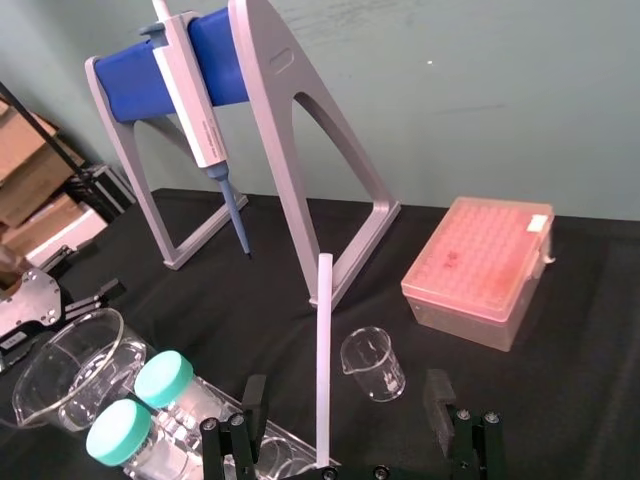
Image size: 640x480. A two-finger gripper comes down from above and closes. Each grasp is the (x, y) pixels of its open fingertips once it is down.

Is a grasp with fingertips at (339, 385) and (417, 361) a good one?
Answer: Yes

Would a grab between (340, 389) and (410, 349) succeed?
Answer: Yes

